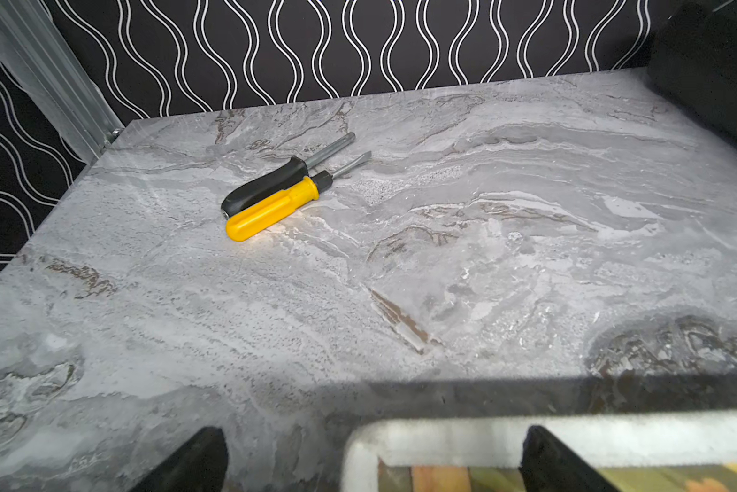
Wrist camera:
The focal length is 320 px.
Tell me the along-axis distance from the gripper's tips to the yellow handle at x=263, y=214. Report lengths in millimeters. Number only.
165
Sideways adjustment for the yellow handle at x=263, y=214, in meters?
left 0.083
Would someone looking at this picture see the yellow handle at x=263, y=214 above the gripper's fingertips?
yes
